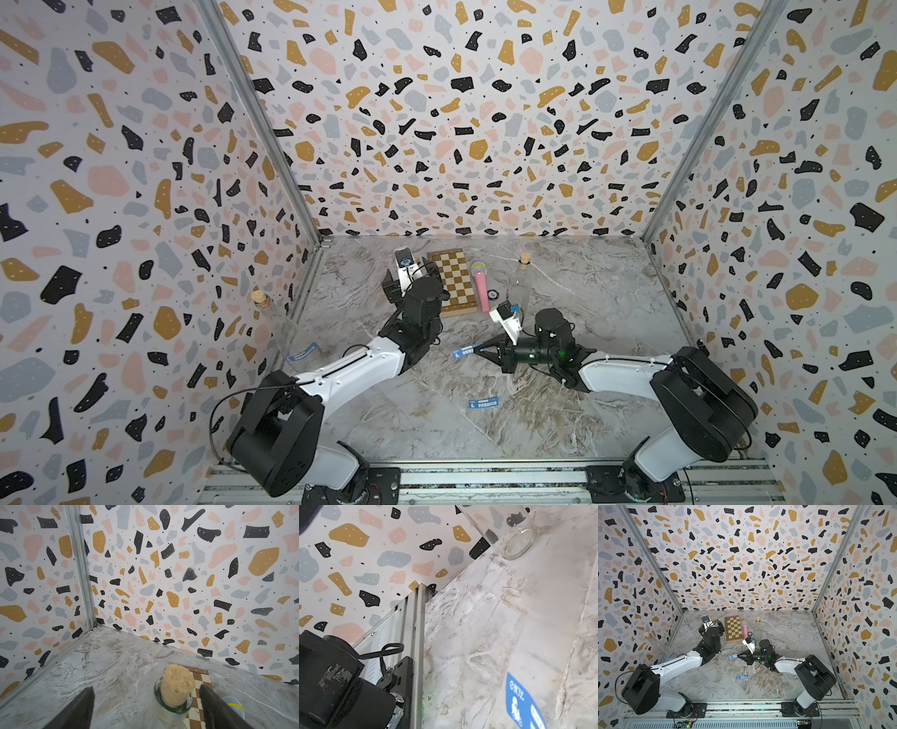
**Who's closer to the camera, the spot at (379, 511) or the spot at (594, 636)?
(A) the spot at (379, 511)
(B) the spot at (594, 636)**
B

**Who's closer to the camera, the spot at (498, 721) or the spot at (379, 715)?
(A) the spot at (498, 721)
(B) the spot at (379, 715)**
A

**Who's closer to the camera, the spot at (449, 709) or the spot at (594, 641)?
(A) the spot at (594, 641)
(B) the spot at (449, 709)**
A

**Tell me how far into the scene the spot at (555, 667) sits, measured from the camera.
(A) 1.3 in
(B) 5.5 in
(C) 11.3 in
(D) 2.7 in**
C

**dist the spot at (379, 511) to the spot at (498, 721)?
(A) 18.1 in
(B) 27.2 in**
A

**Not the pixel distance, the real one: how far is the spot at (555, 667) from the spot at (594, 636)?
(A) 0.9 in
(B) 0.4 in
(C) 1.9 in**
C

